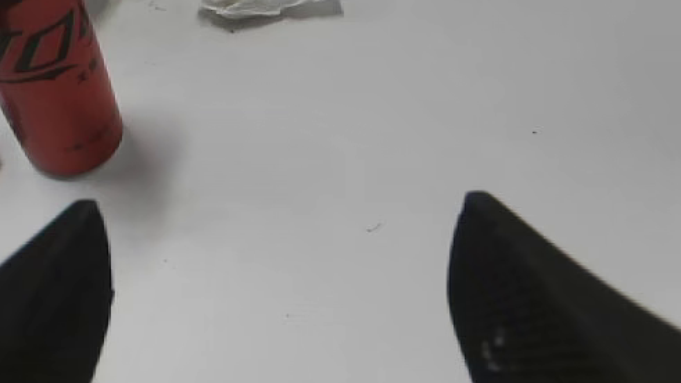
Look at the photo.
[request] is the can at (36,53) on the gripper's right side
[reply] no
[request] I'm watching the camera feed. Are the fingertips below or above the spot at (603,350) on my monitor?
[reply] above
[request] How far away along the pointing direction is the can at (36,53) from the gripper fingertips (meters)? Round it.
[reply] roughly 0.19 meters
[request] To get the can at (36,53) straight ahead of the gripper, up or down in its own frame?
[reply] down
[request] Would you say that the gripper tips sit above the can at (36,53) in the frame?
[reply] no
